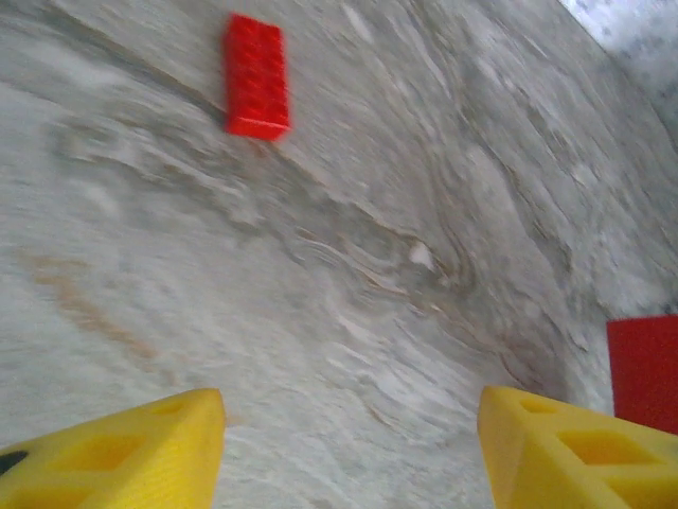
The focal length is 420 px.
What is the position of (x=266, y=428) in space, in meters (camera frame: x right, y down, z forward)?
(-0.040, 0.089, 0.212)

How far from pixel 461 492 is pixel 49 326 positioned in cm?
26.1

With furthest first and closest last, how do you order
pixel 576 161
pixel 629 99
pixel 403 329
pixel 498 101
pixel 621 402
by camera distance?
pixel 629 99 → pixel 576 161 → pixel 498 101 → pixel 621 402 → pixel 403 329

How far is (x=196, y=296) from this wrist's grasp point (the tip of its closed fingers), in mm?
136

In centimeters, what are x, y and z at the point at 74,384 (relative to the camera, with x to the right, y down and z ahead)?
(-11.2, 5.4, 17.1)

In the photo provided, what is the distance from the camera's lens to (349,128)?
28.3 centimetres

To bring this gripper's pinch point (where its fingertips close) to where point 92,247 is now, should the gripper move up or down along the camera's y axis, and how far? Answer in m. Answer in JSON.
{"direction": "up", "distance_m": 0.038}

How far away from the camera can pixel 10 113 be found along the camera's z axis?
6.98 inches

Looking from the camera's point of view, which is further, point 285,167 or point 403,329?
point 403,329

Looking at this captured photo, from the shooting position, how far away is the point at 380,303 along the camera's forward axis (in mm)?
269

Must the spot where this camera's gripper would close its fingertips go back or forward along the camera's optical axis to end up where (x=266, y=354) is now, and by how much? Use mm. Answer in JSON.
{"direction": "forward", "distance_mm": 127}

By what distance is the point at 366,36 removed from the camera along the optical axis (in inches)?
12.25

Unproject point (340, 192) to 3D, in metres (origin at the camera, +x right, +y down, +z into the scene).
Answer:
(-0.002, -0.040, 0.269)

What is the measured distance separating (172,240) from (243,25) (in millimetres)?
125

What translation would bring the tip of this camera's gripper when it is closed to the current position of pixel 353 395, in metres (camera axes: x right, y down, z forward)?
(0.004, 0.047, 0.152)

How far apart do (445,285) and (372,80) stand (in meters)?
0.161

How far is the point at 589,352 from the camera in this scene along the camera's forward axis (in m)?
0.400

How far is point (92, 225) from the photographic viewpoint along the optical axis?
0.612 ft

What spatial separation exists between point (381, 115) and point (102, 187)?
193 millimetres

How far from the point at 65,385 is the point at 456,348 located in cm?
23.5

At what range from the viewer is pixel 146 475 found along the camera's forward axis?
0.201 ft

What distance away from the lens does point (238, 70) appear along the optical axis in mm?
224

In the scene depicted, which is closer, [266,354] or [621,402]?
[266,354]

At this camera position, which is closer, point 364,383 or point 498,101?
point 364,383

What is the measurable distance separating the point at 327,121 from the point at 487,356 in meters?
0.209

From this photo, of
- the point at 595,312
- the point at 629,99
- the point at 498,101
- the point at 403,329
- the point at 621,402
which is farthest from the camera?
the point at 629,99

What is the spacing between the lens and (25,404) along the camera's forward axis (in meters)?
0.161
